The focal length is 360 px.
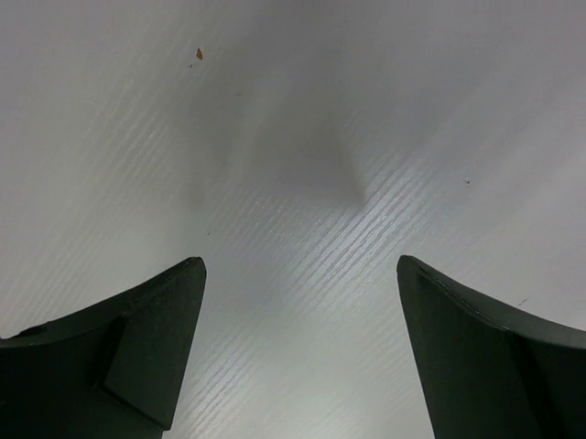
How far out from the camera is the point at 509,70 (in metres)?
0.152

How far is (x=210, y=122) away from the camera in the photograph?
6.13 inches

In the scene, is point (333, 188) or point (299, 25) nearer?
point (299, 25)

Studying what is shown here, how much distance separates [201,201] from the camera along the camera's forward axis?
170mm

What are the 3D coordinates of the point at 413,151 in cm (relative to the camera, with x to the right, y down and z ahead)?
(5.3, -3.2, 16.5)

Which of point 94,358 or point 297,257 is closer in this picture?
point 94,358

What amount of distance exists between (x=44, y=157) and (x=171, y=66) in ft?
0.238

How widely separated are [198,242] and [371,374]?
13.3 cm

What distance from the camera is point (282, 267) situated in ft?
0.611

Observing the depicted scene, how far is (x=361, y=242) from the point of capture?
18.2 centimetres

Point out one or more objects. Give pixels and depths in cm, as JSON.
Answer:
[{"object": "bare table", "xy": [302, 265], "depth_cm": 18.6}]

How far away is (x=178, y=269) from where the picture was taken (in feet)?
0.422

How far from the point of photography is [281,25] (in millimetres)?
142

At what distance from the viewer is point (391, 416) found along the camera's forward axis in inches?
9.25

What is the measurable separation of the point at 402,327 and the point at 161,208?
14.6 centimetres

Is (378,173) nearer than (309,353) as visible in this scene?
Yes

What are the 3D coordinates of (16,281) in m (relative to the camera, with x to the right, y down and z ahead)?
(-0.146, 0.032, 0.183)

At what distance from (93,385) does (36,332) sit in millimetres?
17
